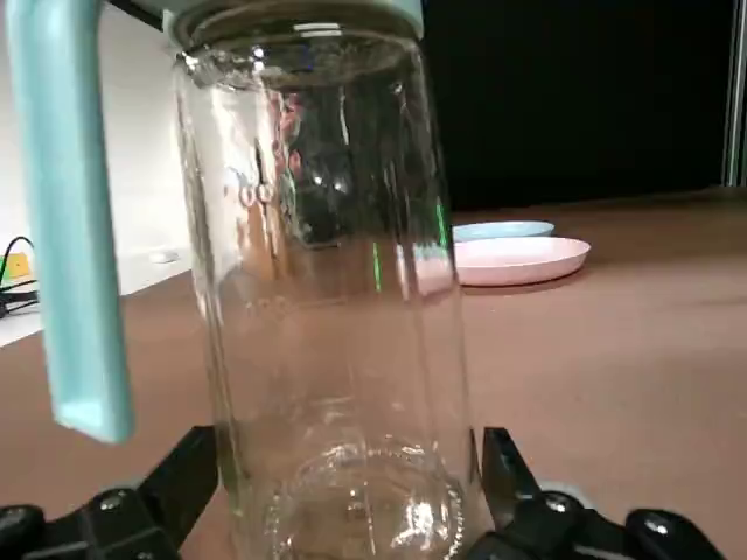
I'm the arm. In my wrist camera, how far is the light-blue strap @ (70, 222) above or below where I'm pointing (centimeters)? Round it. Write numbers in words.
seven centimetres up
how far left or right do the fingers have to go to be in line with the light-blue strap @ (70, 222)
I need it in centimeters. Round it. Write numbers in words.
four centimetres to the left
